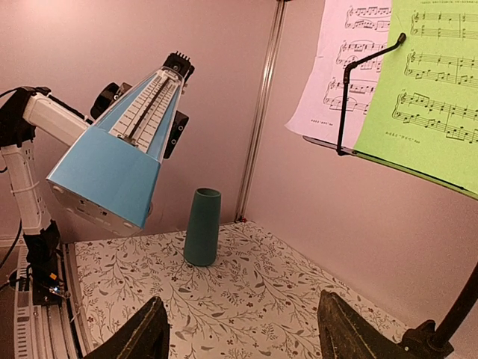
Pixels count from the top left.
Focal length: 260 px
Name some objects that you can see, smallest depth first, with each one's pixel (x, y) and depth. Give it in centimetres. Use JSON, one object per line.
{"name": "green sheet music", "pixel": [422, 117], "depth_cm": 15.8}
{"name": "pink sheet music", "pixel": [352, 30], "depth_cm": 21.6}
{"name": "green cup", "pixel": [200, 248], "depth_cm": 68.5}

